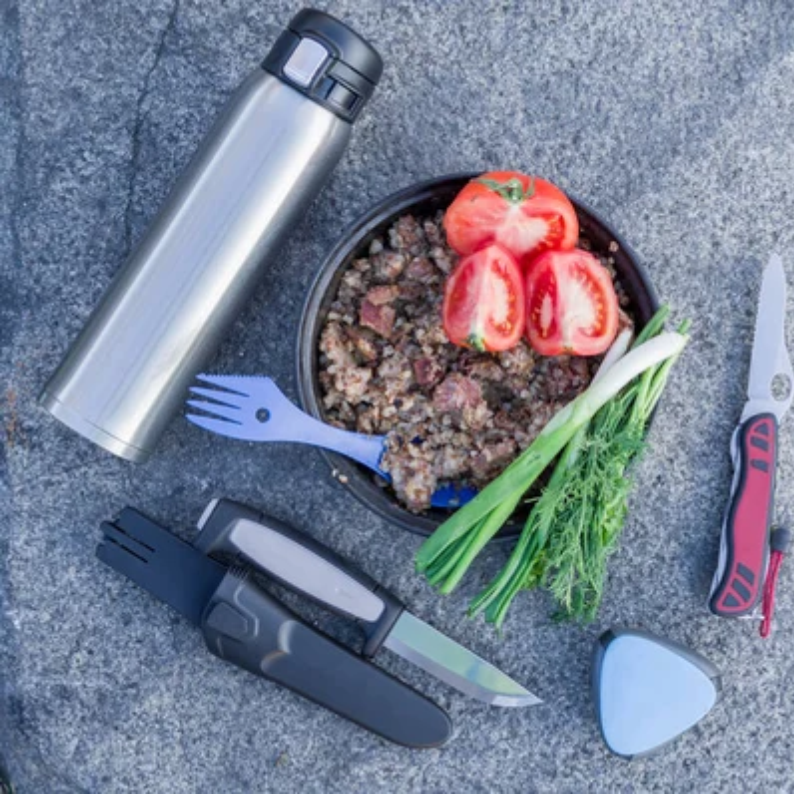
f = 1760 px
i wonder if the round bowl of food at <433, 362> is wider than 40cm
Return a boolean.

false

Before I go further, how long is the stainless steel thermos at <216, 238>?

25.3cm

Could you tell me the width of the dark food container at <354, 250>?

18.4cm

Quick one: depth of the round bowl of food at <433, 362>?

91.6cm

